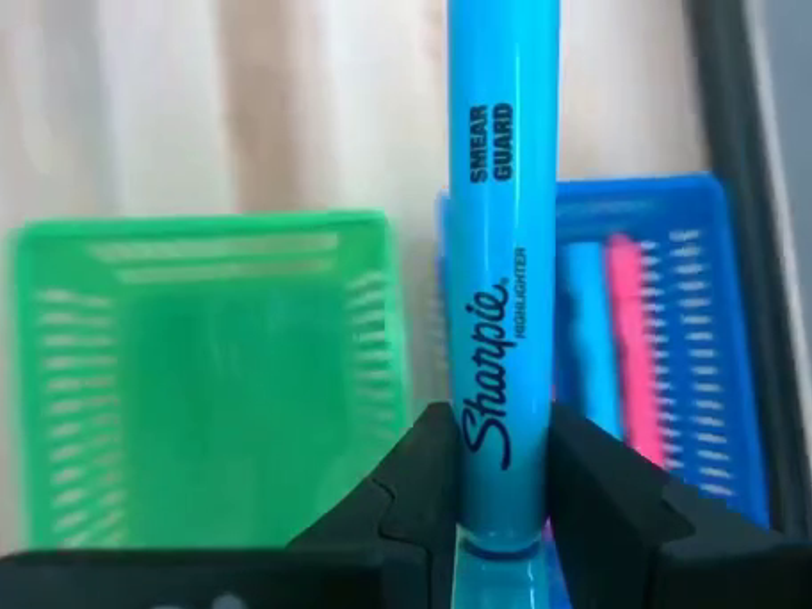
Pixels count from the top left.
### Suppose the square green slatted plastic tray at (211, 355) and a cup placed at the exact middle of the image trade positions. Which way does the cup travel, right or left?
left

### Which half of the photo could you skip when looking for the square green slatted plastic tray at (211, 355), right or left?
right

